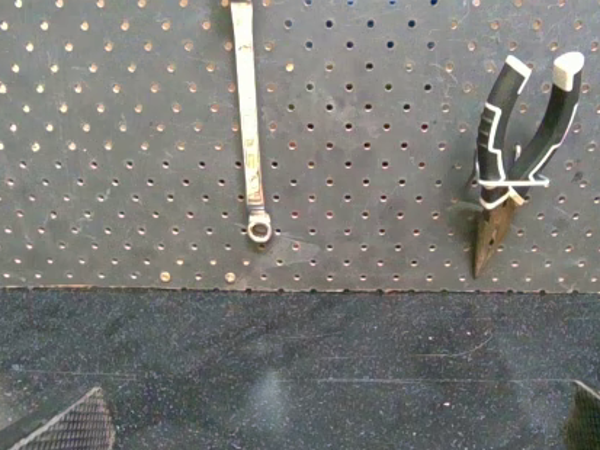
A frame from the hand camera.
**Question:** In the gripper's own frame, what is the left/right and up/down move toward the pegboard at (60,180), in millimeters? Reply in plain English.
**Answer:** In gripper coordinates, pointing the fingers straight at the pegboard at (60,180) calls for a shift of 212 mm to the left and 41 mm down.

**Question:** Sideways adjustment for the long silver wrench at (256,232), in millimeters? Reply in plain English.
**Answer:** In the left-right direction, the long silver wrench at (256,232) is displaced from the claw by 68 mm to the left.

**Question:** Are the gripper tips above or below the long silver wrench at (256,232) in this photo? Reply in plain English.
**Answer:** In the photo, the gripper tips are below the long silver wrench at (256,232).

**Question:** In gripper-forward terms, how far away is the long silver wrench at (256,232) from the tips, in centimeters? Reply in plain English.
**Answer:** Looking down the gripper's axis, the fingertips are behind the long silver wrench at (256,232) by 24.6 cm.

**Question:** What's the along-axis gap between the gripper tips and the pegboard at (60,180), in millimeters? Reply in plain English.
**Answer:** The forward distance from the fingertips along the gripper's pointing direction to the pegboard at (60,180) is 245 mm.

